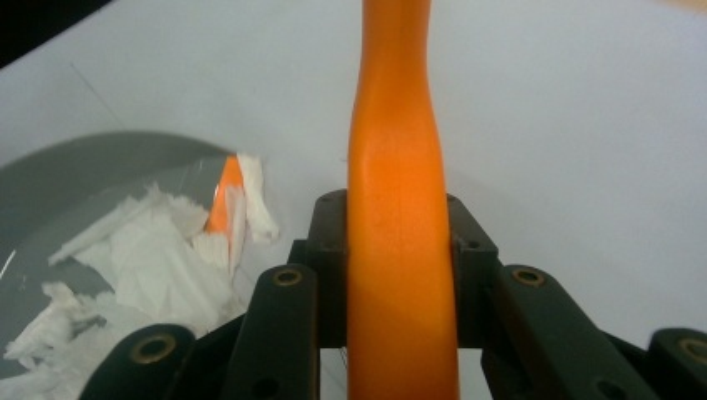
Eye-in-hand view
Work out how far the orange handle @ x=399, y=250 is from the camera's viewpoint.
(a) 16.7 cm (b) 7.9 cm
b
Give me the depth of the surface at x=476, y=165.
(a) 27.9 cm (b) 19.8 cm
b
distance the orange handle @ x=399, y=250 and the surface at x=347, y=342
2.3 cm
What is the depth separation between the surface at x=444, y=44 and the surface at x=182, y=32, the farther of the two?
(a) 10.2 cm (b) 5.0 cm (c) 41.9 cm (d) 20.7 cm
b
From this vantage point, how far off is the surface at x=347, y=342?
(a) 3.1 cm (b) 12.2 cm (c) 7.8 cm (d) 4.9 cm
c
The surface at x=254, y=162: how much farther than the surface at x=561, y=309?
(a) 34.9 cm (b) 16.1 cm (c) 7.4 cm
b
